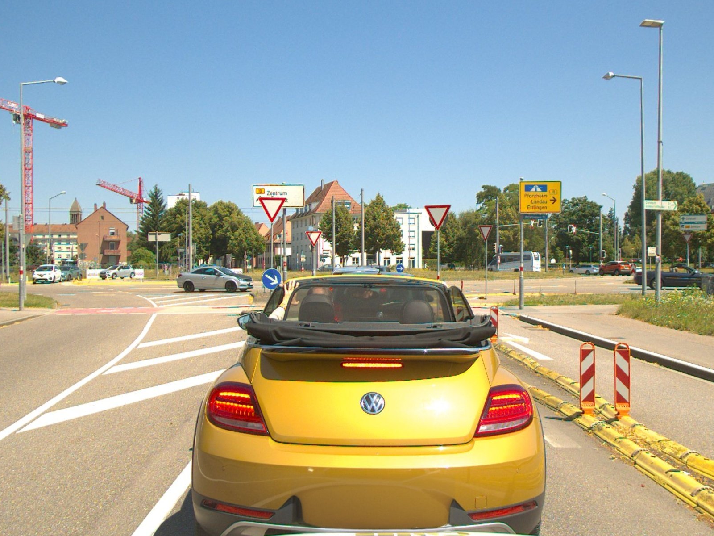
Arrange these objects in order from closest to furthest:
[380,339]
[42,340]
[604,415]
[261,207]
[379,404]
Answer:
[379,404] < [380,339] < [604,415] < [42,340] < [261,207]

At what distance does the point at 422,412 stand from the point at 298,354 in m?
0.63

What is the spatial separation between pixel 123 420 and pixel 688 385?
7.09 m

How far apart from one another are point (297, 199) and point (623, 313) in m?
11.5

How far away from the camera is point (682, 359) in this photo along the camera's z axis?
11264 millimetres

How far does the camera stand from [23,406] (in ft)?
27.2

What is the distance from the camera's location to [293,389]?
3.39m

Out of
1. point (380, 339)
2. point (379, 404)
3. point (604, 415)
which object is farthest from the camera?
point (604, 415)

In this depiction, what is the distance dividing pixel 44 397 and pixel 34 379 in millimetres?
1642

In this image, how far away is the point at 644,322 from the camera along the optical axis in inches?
691

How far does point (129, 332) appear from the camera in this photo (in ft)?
57.8

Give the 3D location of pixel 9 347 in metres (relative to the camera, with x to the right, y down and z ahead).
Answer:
(-7.19, 1.56, 15.09)

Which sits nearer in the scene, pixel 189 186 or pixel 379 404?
pixel 379 404

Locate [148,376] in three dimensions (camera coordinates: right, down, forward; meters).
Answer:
(-2.94, 1.45, 10.24)

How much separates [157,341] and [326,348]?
40.5 feet

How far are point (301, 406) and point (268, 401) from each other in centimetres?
17

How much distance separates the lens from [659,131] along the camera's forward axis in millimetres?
20654

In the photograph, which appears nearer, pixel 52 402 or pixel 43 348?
pixel 52 402

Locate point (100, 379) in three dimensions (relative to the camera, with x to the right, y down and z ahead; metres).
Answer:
(-3.55, 1.47, 10.06)

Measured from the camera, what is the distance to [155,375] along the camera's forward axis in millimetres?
10384

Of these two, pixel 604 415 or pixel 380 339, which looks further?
pixel 604 415

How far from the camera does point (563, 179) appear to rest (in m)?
25.5

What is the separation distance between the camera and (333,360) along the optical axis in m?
3.44
